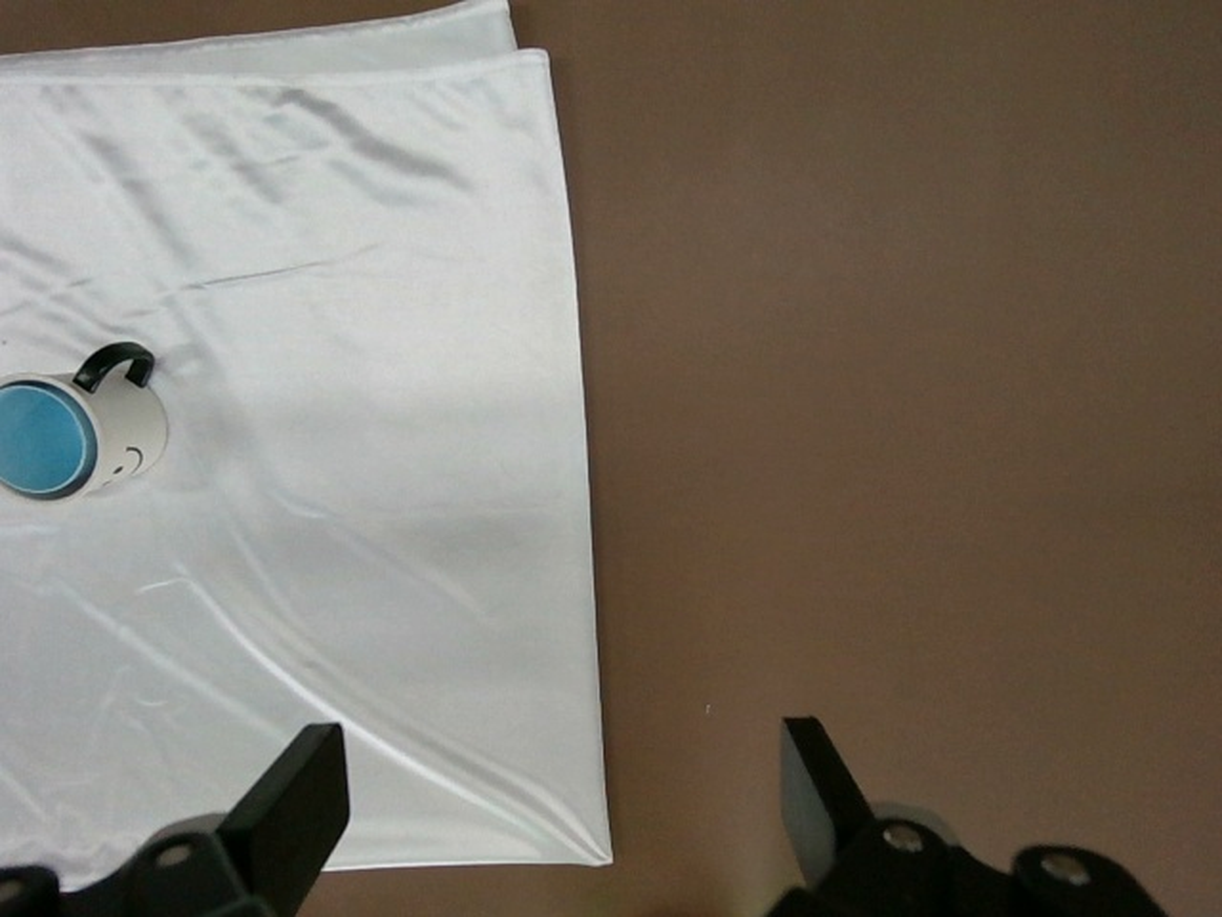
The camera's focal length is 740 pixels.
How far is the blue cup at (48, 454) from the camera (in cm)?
52.7
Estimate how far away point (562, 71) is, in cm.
53.9
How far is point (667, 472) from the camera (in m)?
0.60
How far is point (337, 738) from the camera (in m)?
0.15
